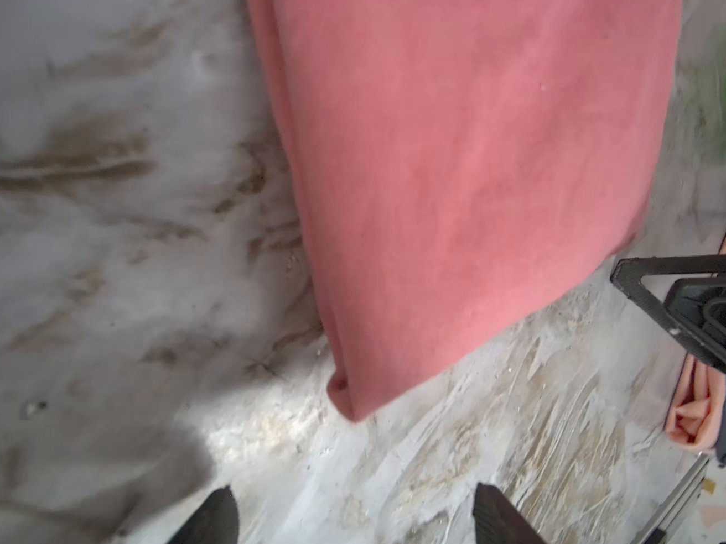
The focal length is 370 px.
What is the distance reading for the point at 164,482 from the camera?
0.300 ft

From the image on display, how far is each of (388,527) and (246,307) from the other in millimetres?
108

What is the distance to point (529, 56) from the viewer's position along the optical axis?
109mm

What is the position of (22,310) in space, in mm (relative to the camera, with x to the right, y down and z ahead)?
(-66, 7, 71)

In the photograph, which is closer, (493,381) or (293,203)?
(293,203)

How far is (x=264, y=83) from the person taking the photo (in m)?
0.090

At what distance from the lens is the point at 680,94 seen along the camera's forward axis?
24.8cm

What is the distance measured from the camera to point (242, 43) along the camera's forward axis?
8.7 cm

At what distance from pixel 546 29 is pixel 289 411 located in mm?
128

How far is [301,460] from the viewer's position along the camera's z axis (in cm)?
11.5

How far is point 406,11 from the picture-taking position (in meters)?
0.089

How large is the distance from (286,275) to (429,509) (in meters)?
0.124

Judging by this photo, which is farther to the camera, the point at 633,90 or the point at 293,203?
the point at 633,90

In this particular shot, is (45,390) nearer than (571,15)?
Yes

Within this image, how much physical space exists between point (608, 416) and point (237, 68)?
0.315 metres

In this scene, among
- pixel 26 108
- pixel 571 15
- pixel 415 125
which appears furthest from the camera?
pixel 571 15

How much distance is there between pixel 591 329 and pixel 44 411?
0.258 metres

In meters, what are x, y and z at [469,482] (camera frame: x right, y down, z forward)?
(0.052, 0.096, 0.176)

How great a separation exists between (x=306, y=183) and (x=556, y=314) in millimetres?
164

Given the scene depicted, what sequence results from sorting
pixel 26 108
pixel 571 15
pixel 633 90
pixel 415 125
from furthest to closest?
pixel 633 90
pixel 571 15
pixel 415 125
pixel 26 108

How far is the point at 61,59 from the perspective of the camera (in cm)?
7.0

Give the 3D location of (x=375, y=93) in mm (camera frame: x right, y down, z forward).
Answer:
(3, -39, 89)

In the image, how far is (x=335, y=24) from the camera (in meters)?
0.084
